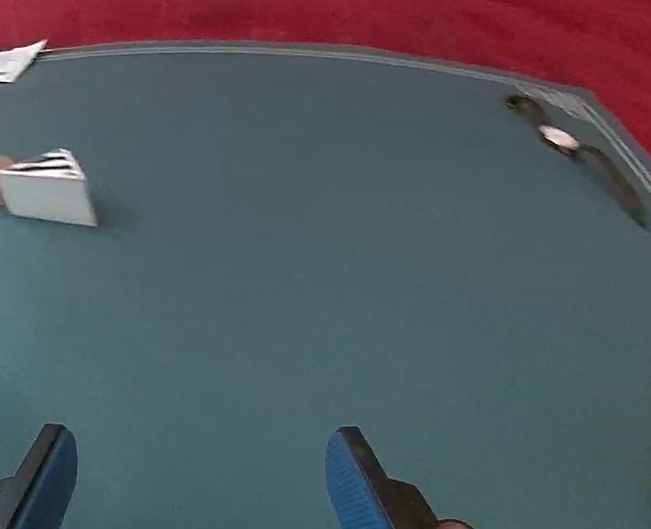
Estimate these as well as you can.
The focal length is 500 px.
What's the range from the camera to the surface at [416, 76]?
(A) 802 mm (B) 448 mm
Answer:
(B)
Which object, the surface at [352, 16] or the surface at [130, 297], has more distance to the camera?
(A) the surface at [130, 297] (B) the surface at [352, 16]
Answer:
(B)
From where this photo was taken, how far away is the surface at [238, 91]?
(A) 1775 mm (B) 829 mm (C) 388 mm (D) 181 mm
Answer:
(C)
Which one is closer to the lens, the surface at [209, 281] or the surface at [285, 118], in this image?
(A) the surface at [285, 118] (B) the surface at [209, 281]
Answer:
(B)
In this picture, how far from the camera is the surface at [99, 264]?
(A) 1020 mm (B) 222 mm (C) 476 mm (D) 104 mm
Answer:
(B)
